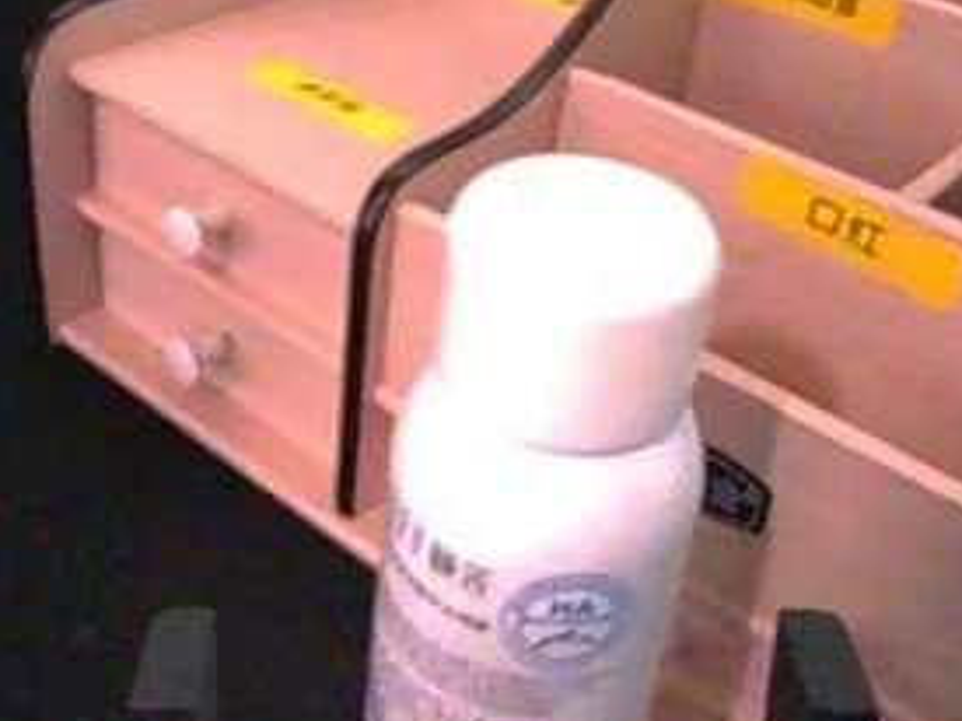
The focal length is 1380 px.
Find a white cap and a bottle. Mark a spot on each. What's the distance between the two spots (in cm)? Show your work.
White cap: pixel (585, 264), depth ≈ 16.7 cm
Bottle: pixel (547, 439), depth ≈ 17.3 cm
Gap across the image ≈ 2.3 cm
Depth gap = 17.3 − 16.7 = 0.6 cm
Total distance = √(gap across the image² + depth gap²) = √(2.3² + 0.6²) = 2.4 cm
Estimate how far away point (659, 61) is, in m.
0.35
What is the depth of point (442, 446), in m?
0.18
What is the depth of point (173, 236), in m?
0.33
